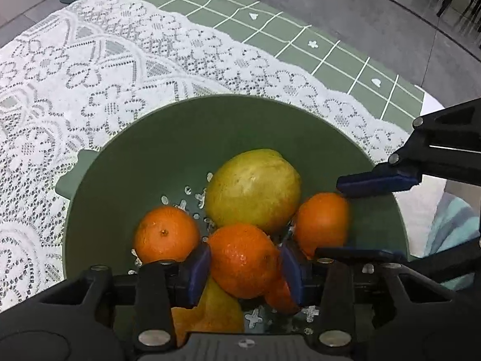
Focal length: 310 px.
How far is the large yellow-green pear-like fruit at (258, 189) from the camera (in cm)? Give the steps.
Physical size ~ 6.4 cm
Opposite edges: (208, 183), (301, 195)
Size in the image = sqrt((301 - 208)**2 + (195 - 183)**2) = 94 px
Depth = focal length * physical size / size in the image = 310 * 6.4 / 94 = 21.1 cm
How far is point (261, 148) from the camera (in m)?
0.225
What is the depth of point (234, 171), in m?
0.202
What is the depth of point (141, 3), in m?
0.392
